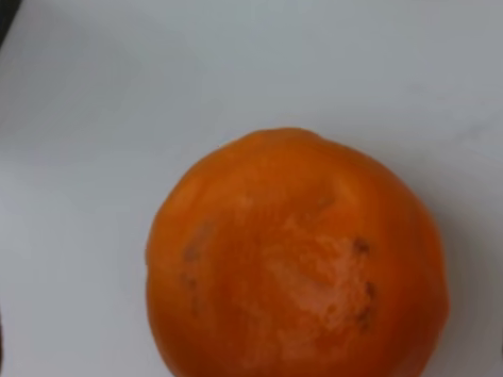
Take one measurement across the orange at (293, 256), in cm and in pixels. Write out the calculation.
True span ≈ 6.9 cm
Opposite edges: (146, 256), (442, 256)
Span in the image = 442 - 146 = 296 px
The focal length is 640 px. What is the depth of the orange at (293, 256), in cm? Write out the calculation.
Depth = focal length × true span / span in the image = 640 × 6.9 / 296 = 14.9 cm
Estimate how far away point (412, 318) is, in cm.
13.5
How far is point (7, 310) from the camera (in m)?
0.209
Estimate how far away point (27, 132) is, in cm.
22.2
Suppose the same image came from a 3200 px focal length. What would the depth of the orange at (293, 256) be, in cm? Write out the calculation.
Depth = focal length × true span / span in the image = 3200 × 6.9 / 296 = 74.6 cm
